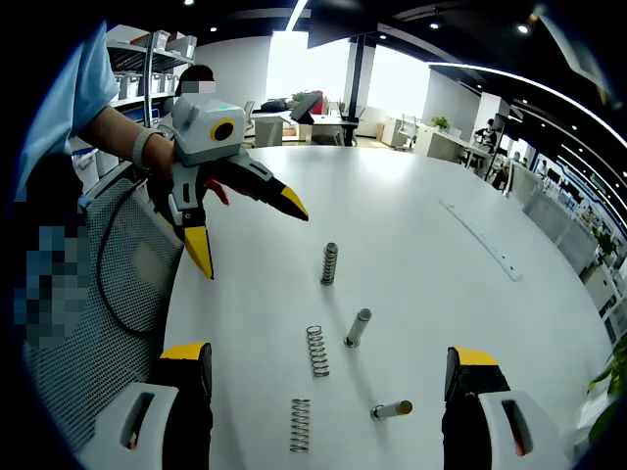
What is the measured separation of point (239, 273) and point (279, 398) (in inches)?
6.38

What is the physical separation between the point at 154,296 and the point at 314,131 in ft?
10.706

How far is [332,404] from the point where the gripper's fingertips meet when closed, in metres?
0.083

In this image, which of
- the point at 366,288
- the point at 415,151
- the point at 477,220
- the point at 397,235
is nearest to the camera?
the point at 366,288

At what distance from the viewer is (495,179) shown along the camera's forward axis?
2.656 meters

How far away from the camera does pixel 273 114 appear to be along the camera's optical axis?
2.102 metres

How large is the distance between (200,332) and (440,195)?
0.621 m

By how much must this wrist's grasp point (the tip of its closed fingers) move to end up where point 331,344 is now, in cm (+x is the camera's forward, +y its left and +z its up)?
(7.3, -0.5, -3.5)

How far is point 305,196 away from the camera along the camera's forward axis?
1.372 ft

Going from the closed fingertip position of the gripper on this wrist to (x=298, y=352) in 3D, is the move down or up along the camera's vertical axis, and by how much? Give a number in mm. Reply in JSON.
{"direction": "down", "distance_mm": 41}

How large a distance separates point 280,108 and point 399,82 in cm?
276.4

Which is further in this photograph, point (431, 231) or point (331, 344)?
point (431, 231)

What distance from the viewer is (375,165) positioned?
0.610 meters

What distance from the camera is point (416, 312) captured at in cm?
23.2

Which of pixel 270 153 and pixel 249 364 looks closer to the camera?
pixel 249 364

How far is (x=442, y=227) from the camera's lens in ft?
1.258

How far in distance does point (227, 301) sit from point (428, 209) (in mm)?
446

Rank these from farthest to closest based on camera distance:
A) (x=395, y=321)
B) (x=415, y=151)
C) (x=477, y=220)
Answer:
(x=415, y=151), (x=477, y=220), (x=395, y=321)

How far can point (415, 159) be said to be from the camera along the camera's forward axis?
2.552 ft

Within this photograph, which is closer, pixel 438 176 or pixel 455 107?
pixel 438 176

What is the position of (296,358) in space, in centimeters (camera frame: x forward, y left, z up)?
(18.3, 2.6, -10.7)

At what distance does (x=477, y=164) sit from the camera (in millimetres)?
2635

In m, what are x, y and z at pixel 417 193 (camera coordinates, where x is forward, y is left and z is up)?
(0.492, -0.249, 0.148)

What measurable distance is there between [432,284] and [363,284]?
0.348 feet

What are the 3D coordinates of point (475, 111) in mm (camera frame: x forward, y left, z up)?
(3190, -3755, 3418)

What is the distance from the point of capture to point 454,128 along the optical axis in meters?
2.837

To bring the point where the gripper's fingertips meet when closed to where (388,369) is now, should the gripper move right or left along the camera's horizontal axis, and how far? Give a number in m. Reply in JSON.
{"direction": "right", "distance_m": 0.062}
